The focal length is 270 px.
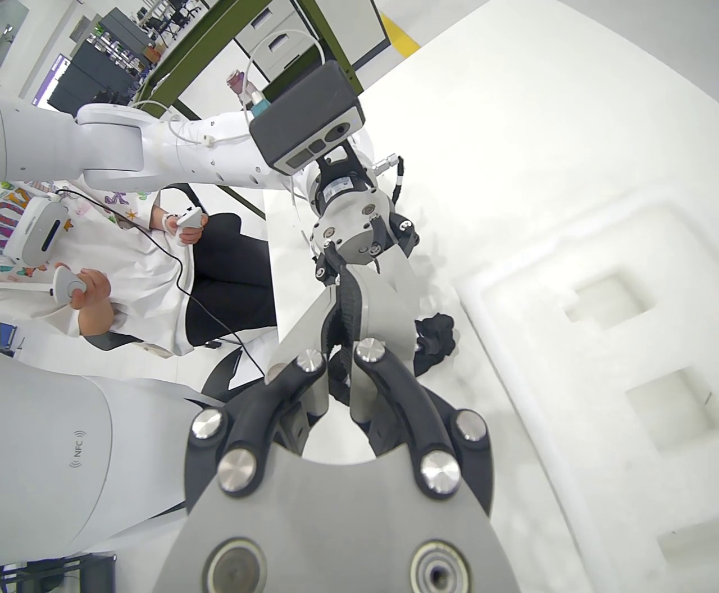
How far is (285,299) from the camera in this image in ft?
1.502

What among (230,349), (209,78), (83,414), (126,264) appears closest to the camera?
(83,414)

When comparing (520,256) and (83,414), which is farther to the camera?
(83,414)

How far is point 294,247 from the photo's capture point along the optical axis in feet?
1.595

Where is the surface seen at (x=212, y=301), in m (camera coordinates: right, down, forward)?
(-0.369, 0.045, 0.715)

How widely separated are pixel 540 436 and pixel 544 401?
2.6 cm

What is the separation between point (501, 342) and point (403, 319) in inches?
7.09

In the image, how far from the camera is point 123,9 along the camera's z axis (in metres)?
3.754

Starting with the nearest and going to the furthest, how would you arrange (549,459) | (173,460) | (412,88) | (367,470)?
(367,470) < (549,459) < (173,460) < (412,88)

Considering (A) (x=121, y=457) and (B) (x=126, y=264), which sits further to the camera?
(B) (x=126, y=264)

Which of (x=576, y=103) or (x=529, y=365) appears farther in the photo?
(x=576, y=103)

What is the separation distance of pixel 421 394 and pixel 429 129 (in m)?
0.436

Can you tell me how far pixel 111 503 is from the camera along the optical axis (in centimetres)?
28.2

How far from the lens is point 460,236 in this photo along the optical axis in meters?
0.323

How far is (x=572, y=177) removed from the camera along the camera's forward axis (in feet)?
0.892

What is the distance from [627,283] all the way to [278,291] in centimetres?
44.9

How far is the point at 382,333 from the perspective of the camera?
0.096 m

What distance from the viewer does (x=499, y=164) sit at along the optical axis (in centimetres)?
32.3

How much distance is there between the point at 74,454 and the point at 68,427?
0.097 feet

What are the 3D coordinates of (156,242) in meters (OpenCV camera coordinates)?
(-0.519, -0.113, 0.705)

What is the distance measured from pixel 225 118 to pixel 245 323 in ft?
1.882

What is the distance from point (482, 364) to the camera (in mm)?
268

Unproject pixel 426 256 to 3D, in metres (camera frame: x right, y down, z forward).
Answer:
(0.097, -0.036, 0.339)
